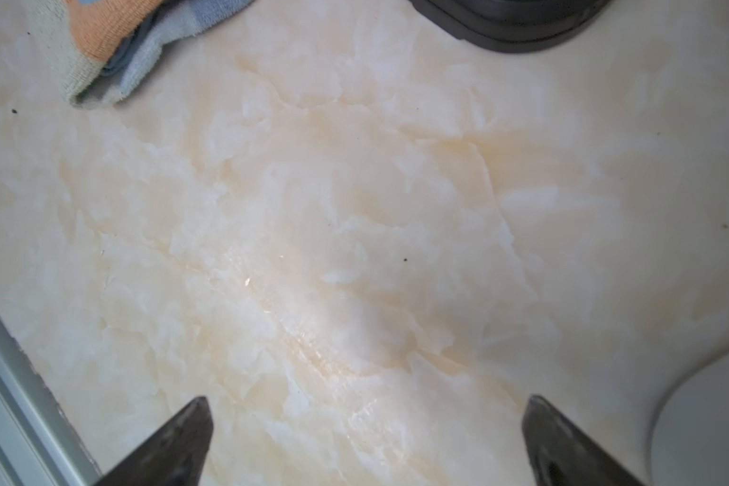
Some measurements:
jaw alignment to the terry cloth near (88, 5) (meters; positive means left and down)	(+0.14, -0.11)
fingertip plane to the terry cloth near (88, 5) (meters)	0.13
